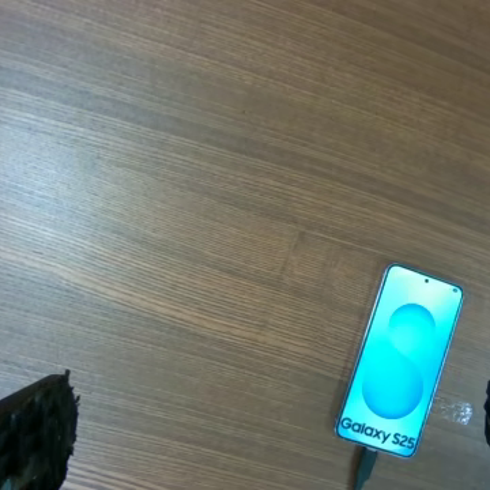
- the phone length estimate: 0.146 m
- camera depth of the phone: 0.362 m
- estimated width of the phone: 0.070 m
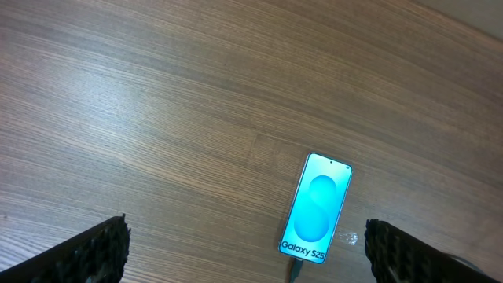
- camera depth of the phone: 0.362 m
